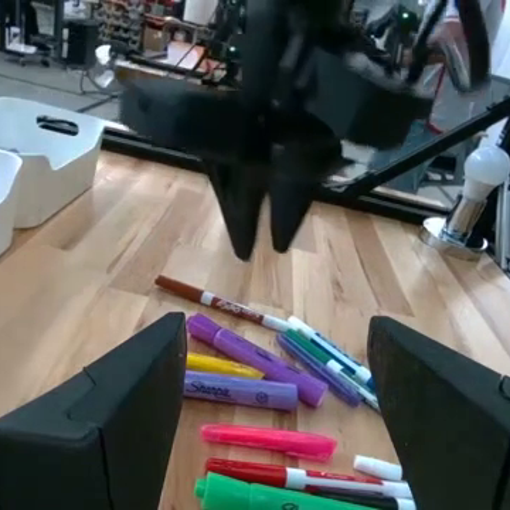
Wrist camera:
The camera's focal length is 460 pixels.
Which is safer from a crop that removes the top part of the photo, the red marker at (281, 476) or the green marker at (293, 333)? the red marker
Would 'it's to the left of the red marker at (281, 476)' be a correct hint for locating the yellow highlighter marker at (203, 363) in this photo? yes
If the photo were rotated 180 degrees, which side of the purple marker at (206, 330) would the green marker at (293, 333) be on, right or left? left
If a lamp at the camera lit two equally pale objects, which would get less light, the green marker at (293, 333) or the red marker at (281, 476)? the green marker
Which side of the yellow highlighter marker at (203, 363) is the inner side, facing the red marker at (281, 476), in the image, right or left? right
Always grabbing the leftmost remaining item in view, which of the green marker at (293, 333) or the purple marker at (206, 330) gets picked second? the green marker
